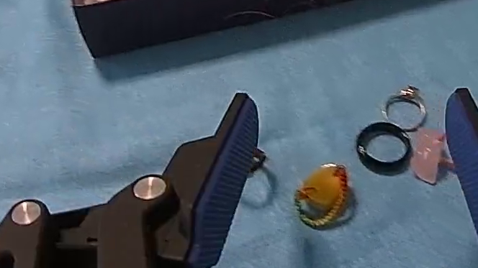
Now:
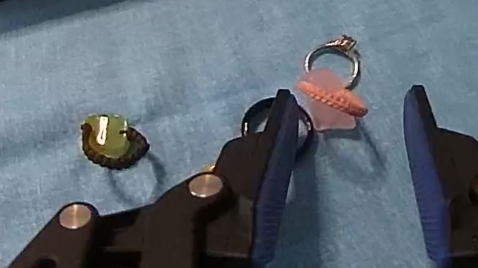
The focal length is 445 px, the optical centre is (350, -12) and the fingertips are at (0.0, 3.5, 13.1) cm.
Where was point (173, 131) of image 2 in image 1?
[281, 149]
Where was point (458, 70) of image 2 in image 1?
out of view
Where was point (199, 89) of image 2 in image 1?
[299, 119]
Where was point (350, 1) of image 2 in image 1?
[414, 51]
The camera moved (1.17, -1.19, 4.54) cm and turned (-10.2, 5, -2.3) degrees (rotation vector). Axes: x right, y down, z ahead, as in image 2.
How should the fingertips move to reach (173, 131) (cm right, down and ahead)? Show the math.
In image 1: (281, 149)
Lens distortion: too large to triangulate
Depth: about 12.5 cm
Right of the camera: about -5.5 cm
Down from the camera: about 4.4 cm
From the fingertips = (right, down, depth) - fingertips = (-5.5, 4.4, 12.5) - (0.0, 3.5, 13.1) = (-5.5, 0.9, -0.6) cm
Would closing now pinch that exact spot? no
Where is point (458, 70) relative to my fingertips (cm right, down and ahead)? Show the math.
In image 1: out of view, so can't triangulate
Depth: about 16.3 cm
Right of the camera: about 4.1 cm
Down from the camera: about 3.1 cm
From the fingertips = (right, down, depth) - fingertips = (4.1, 3.1, 16.3) - (0.0, 3.5, 13.1) = (4.1, -0.4, 3.2) cm
Would closing now pinch that exact spot? no
